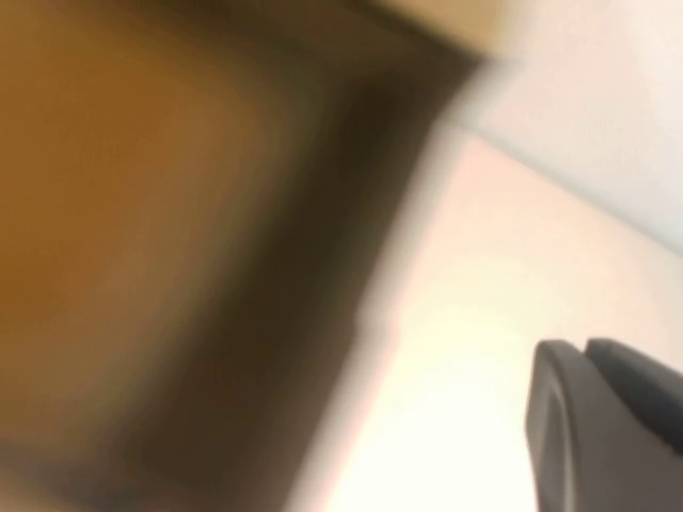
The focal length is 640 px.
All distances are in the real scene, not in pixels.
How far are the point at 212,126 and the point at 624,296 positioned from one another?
523 millimetres

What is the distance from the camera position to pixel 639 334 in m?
0.69

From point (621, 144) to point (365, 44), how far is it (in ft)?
1.56

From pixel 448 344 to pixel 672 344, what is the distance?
0.28 m

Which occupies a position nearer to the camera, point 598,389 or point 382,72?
point 598,389

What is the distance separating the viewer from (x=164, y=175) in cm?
37.5

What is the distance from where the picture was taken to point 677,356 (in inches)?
27.12

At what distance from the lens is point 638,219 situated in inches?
30.76

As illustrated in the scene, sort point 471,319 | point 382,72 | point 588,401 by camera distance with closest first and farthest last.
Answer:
1. point 588,401
2. point 382,72
3. point 471,319

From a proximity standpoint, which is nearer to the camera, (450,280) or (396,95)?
(396,95)

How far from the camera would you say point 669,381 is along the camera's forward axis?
0.10 metres

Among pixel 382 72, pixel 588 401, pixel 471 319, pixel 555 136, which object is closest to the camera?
pixel 588 401

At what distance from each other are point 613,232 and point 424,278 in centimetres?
29.0

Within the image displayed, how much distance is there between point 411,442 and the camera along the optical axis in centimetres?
52.0

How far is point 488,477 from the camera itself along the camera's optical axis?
528 mm

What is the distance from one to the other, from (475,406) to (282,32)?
1.171 feet

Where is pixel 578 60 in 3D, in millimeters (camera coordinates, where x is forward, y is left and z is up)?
(659, -249, 206)

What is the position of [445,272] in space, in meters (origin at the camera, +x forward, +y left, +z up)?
(0.637, -0.111, -0.009)

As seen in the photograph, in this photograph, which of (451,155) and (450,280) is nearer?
(450,280)

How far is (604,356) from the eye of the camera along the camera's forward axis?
0.11 meters

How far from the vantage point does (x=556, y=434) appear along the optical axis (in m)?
0.10

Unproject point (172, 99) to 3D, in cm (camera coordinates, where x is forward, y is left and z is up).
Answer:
(38.4, 9.5, 9.7)

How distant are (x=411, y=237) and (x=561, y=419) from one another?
554 millimetres
